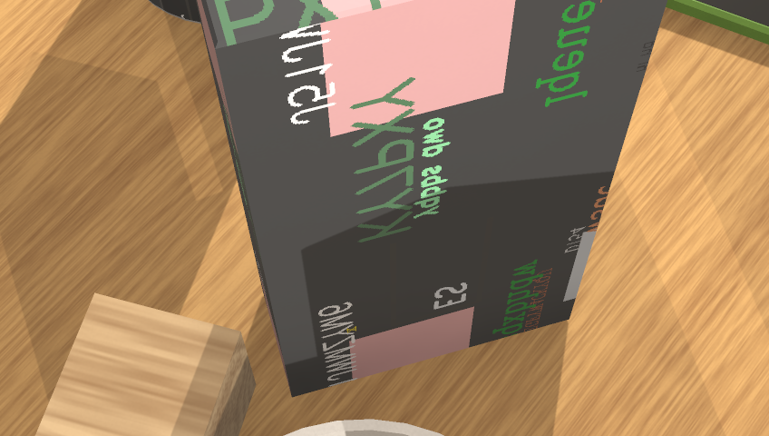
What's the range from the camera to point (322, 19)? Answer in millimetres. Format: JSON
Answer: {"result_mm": 223}
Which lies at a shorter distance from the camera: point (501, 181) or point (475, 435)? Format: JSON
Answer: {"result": "point (501, 181)"}
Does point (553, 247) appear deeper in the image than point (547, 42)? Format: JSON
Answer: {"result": true}
